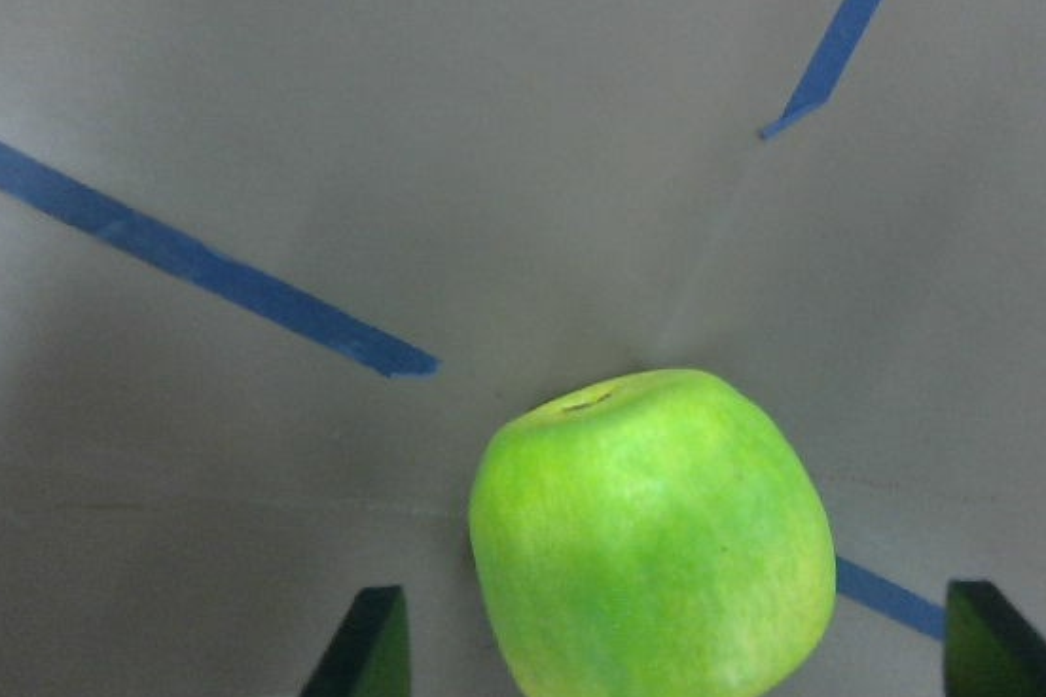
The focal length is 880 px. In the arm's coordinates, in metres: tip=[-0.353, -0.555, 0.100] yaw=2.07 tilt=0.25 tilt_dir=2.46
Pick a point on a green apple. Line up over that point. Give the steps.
Green apple: pixel (654, 540)
Going straight down, the gripper lands at: (653, 582)
Offset right in the image ≈ 0.001 m
Offset up in the image ≈ 0.008 m
Image right, in the arm's axes = (cos(yaw), sin(yaw)) = (cos(2.07), sin(2.07)) = (-0.479, 0.878)
Image up, in the arm's axes = (-sin(yaw), cos(yaw)) = (-0.878, -0.479)
Move = offset right × image right + offset up × image up = 0.001 × (-0.479, 0.878) + 0.008 × (-0.878, -0.479) = (-0.008, -0.003) m
Goal = tip + move = (-0.353, -0.555) + (-0.008, -0.003) = (-0.361, -0.558) m
Length of the move = √((-0.008)² + (-0.003)²) = 0.009 m
Lined up already (within 0.02 m)? 0.009 < 0.02, so yes
